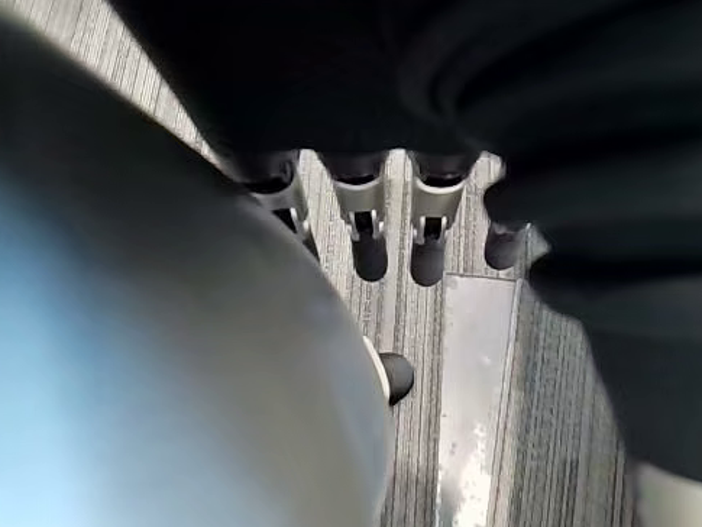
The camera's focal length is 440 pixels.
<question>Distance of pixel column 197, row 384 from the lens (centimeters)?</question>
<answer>7.9 centimeters</answer>
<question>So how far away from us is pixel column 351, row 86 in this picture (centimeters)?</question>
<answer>7.5 centimeters</answer>
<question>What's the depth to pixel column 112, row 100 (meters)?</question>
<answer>0.085 meters</answer>
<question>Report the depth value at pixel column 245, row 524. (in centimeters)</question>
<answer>8.1 centimeters</answer>
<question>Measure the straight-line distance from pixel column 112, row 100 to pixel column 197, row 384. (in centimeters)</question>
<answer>5.3 centimeters</answer>
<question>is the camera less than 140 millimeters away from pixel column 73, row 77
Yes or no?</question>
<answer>Yes</answer>
